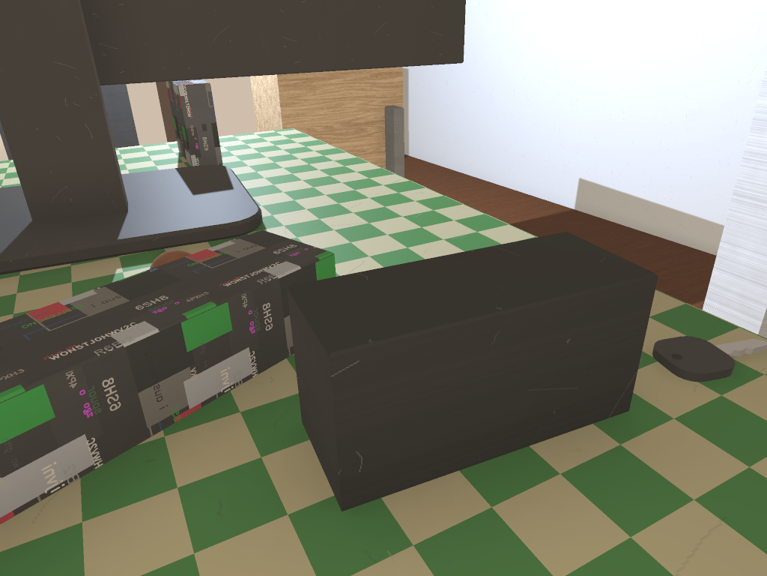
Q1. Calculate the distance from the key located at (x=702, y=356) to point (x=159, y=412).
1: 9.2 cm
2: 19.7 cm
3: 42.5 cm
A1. 2

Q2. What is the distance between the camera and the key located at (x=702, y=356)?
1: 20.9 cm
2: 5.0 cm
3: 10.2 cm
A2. 1

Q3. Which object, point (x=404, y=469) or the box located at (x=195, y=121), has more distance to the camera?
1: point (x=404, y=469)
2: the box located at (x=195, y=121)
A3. 2

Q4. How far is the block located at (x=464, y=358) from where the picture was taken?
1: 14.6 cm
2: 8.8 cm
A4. 1

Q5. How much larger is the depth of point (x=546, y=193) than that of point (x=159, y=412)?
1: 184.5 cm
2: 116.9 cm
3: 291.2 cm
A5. 3

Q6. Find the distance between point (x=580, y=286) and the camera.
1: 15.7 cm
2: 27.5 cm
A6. 1

